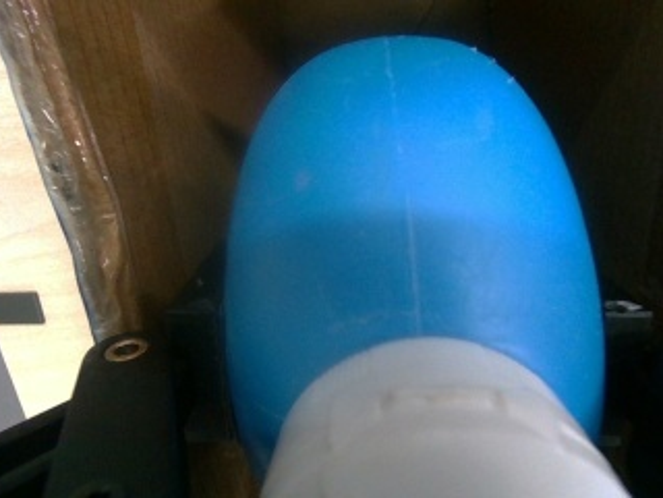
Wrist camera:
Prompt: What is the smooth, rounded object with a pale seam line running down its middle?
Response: It looks like a blue plastic bottle with a white cap.

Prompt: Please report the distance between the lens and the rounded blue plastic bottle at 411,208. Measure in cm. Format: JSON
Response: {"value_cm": 6.7}

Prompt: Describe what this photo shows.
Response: A close-up view looks down on a blue plastic bottle with a white top, sitting in what looks like a brown cardboard box. Black gripper parts are at the sides, and clear tape shines along the box's edge at the left. Beyond that edge is a bright, pale wood-like surface.

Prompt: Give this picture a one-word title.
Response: Bottle

